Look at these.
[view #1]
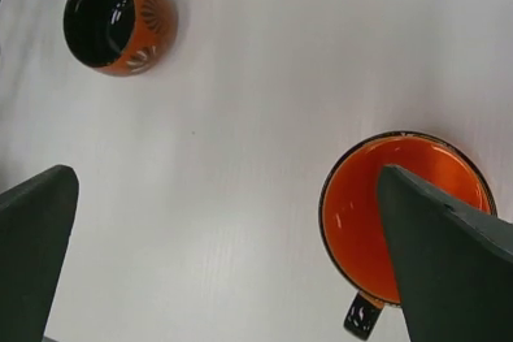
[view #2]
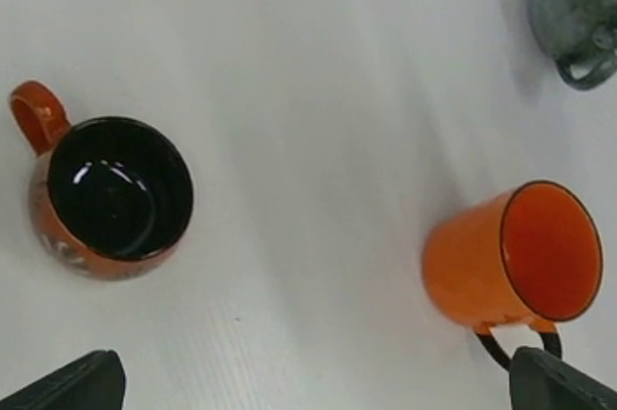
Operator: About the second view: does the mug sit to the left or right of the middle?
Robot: Left
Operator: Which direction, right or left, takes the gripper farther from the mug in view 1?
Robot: Right
